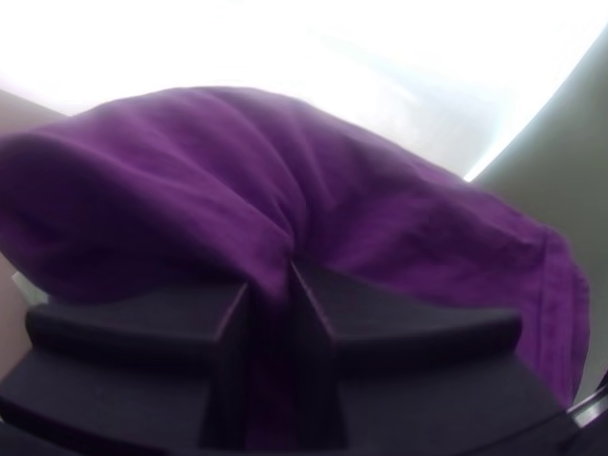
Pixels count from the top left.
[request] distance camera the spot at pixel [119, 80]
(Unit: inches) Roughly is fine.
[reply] Looks like 18 inches.
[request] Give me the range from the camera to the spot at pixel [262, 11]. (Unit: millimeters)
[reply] Depth: 400 millimeters.
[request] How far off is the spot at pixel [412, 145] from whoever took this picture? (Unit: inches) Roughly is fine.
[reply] It's about 22 inches away.
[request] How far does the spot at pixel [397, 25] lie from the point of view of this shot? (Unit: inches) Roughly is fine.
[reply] The depth is 16 inches.
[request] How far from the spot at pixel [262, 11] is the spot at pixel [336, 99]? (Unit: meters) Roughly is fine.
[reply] Roughly 0.19 meters in a straight line.
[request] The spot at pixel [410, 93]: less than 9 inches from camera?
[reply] No.
